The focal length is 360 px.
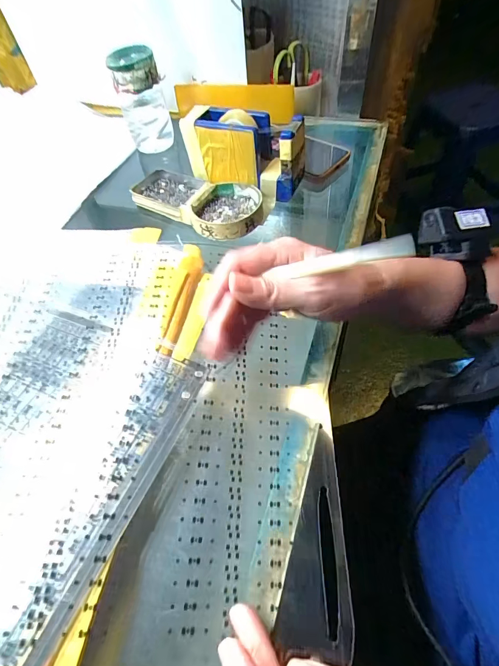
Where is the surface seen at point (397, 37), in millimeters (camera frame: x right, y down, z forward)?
(226, -453, 547)

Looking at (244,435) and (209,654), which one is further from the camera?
(244,435)

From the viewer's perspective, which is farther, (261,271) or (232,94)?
(232,94)

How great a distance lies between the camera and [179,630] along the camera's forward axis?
0.650 feet

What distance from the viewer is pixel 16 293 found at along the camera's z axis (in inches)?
13.14

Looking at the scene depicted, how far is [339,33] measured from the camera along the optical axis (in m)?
0.527

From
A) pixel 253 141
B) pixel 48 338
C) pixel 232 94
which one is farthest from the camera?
pixel 232 94

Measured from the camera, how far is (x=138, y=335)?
287mm

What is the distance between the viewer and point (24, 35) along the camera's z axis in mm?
597

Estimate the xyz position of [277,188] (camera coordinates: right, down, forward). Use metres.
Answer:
(0.033, -0.170, 0.420)

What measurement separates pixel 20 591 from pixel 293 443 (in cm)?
18.0

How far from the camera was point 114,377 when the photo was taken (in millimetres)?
266

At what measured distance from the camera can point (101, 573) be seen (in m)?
0.201

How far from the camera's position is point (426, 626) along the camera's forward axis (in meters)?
0.292

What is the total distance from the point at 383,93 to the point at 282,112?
192 millimetres

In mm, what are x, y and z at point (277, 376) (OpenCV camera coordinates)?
(22, 35, 285)

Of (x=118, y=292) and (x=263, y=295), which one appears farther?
(x=118, y=292)

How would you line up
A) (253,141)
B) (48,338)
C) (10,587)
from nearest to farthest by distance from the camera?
(10,587), (48,338), (253,141)

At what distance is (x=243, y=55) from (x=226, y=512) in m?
0.627

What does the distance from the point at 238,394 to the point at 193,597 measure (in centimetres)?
12.7

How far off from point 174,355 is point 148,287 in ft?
0.250

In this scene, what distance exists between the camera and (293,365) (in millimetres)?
292

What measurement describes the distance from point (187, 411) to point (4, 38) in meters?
0.764
